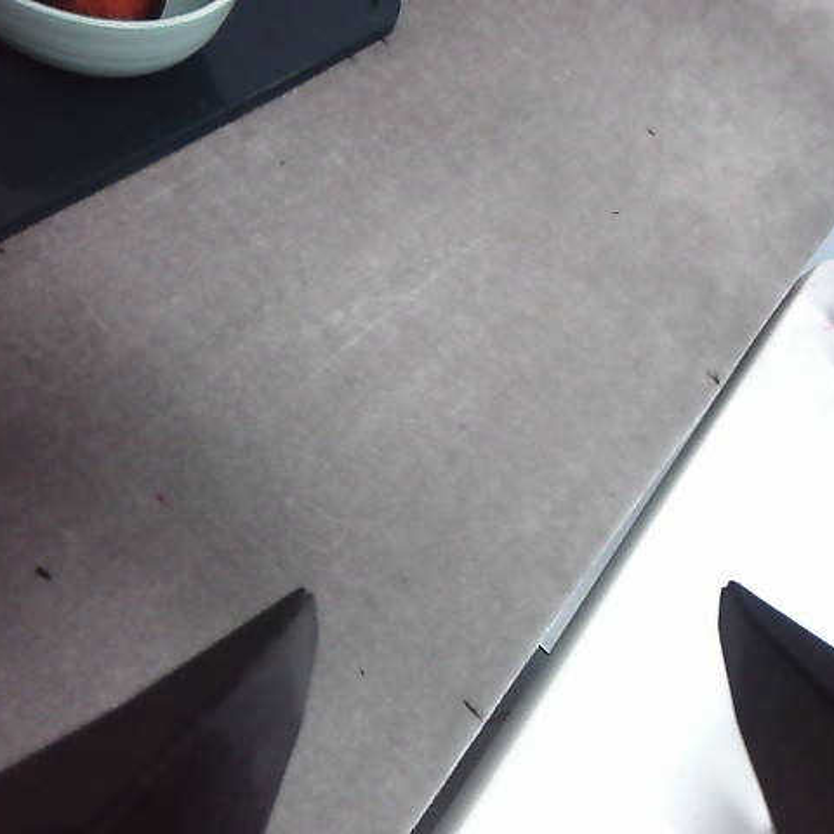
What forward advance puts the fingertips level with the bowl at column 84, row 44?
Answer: 21.6 cm
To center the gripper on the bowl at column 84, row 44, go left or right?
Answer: Left
